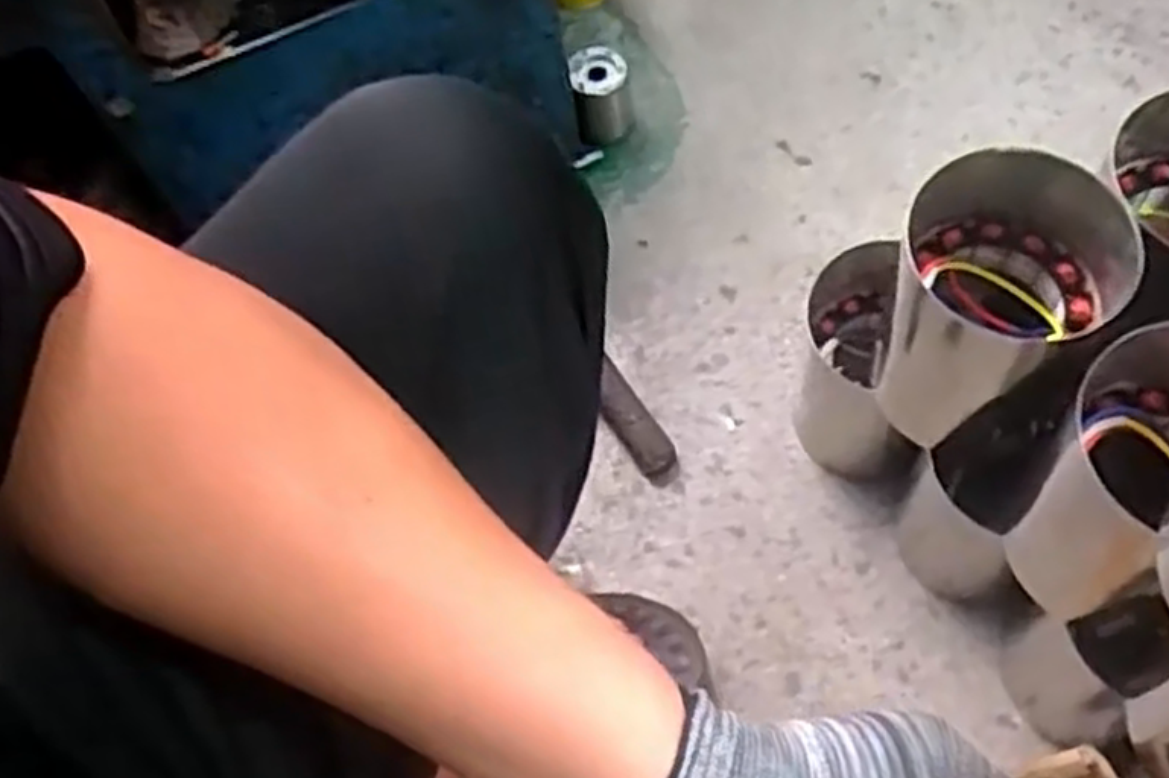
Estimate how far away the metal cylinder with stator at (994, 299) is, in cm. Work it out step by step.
Endpoints: (875, 395), (1132, 214)
Actual size ≈ 19.3 cm
Size in pixels = √((1132 − 875)² + (395 − 214)²) = 314 px
Focal length ≈ 1100 px
Distance from the camera = focal length × actual size / size in pixels = 1100 × 19.3 / 314 = 67.6 cm
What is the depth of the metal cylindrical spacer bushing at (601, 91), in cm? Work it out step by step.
Endpoints: (591, 45), (614, 147)
Actual size ≈ 9.3 cm
Size in pixels = √((614 − 591)² + (147 − 45)²) = 105 px
Distance from the camera = focal length × actual size / size in pixels = 1100 × 9.3 / 105 = 97.4 cm
